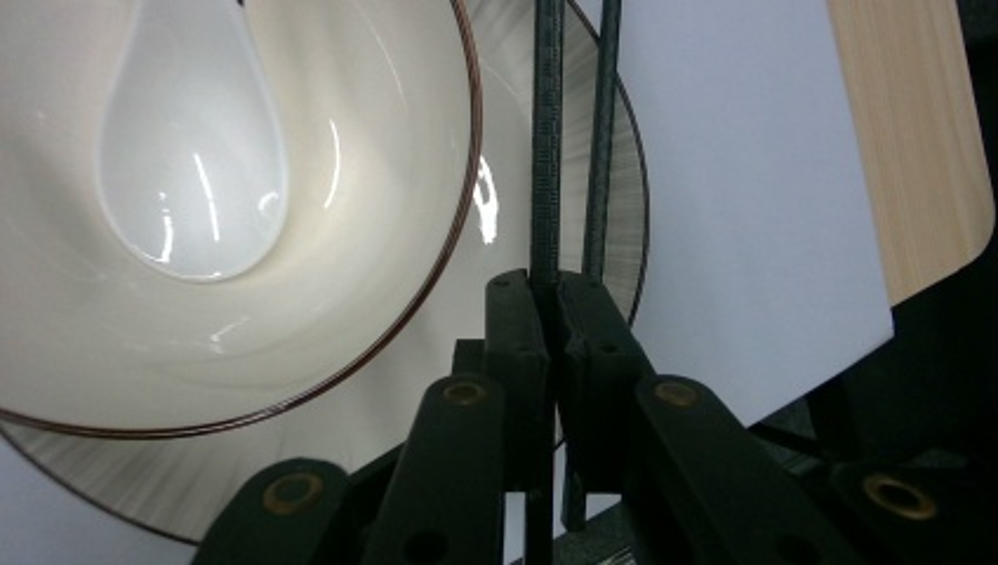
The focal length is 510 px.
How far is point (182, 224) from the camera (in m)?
0.126
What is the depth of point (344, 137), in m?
0.135
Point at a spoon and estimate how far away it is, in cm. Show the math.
Pixel: (191, 161)
Opposite edges: (100, 141), (281, 141)
Apparent size = 281 − 100 = 181 px
Actual size ≈ 4.0 cm
Depth = focal length × actual size / apparent size = 510 × 4.0 / 181 = 11.3 cm
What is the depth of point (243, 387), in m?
0.136
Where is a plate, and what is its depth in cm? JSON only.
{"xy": [168, 481], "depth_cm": 13.8}
